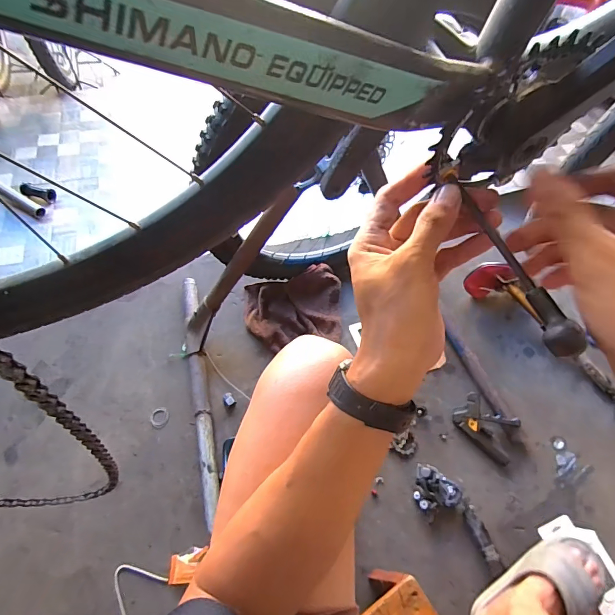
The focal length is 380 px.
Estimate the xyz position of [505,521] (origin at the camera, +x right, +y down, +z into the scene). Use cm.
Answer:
(42.9, 46.6, 82.3)

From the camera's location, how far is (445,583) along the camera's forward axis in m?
0.764

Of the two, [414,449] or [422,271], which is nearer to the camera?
[422,271]

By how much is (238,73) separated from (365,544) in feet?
2.908

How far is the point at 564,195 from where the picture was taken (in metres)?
0.213

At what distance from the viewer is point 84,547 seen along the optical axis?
2.465 ft

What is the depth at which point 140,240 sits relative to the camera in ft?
0.947

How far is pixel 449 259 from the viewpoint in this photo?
302mm

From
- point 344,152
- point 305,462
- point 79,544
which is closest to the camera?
point 305,462

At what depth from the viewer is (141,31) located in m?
0.110

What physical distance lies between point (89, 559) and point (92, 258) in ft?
2.456

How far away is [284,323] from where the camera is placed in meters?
1.023

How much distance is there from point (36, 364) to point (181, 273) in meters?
0.419

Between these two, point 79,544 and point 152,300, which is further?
point 152,300

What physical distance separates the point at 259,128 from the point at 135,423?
2.679ft

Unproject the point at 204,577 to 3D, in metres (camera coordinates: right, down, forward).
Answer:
(-0.081, 0.212, 0.301)

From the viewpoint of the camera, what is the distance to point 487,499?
0.844m

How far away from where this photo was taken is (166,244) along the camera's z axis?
0.292 metres

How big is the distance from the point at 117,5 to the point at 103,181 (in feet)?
5.011

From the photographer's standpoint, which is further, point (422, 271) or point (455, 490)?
point (455, 490)

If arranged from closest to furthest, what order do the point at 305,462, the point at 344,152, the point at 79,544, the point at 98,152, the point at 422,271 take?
the point at 422,271, the point at 305,462, the point at 344,152, the point at 79,544, the point at 98,152

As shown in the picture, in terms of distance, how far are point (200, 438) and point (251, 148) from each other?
740 millimetres

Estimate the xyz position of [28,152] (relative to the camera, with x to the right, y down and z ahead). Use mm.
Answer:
(-976, -541, 1353)
